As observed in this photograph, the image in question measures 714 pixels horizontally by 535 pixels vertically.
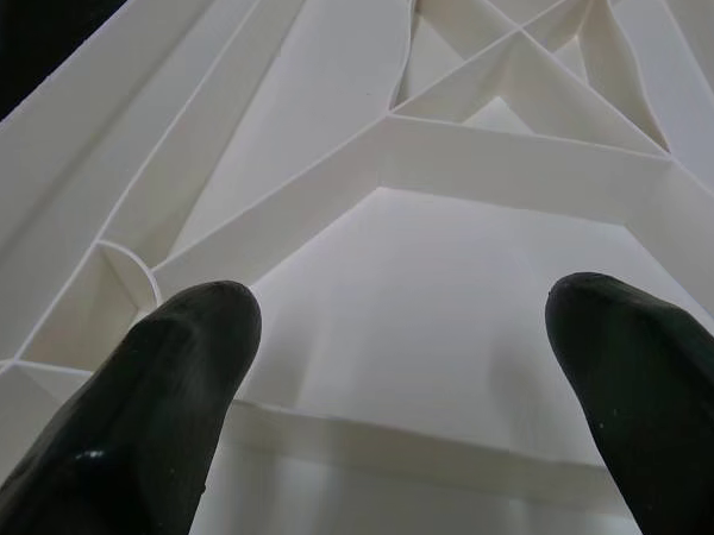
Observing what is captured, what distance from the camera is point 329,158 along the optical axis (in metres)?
0.163

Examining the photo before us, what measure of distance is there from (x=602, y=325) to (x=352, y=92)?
6.65 inches

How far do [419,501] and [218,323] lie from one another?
3.01 inches

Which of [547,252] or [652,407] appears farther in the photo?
[547,252]

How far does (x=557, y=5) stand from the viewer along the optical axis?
0.228 meters

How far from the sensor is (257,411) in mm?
116

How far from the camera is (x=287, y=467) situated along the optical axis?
0.127m

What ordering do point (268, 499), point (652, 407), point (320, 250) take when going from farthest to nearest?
point (320, 250), point (268, 499), point (652, 407)

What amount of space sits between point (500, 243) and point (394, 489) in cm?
9.1

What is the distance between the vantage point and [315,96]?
0.710 ft

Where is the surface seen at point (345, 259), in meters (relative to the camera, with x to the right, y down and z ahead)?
(-0.004, -0.003, 0.164)

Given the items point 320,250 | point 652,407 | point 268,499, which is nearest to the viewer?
point 652,407

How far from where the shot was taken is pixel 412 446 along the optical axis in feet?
0.399

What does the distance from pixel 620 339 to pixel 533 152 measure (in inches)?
4.07

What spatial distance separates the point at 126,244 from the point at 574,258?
0.148m

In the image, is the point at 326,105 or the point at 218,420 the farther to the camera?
the point at 326,105

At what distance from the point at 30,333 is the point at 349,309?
3.34 inches

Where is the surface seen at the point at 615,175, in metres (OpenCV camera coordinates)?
(0.092, -0.033, 0.170)

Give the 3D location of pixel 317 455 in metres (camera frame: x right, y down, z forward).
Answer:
(-0.010, 0.049, 0.127)

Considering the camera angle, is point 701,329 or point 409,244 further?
point 409,244

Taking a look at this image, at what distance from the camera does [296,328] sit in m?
0.147

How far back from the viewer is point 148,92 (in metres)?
0.195

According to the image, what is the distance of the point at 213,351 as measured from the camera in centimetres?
7.8
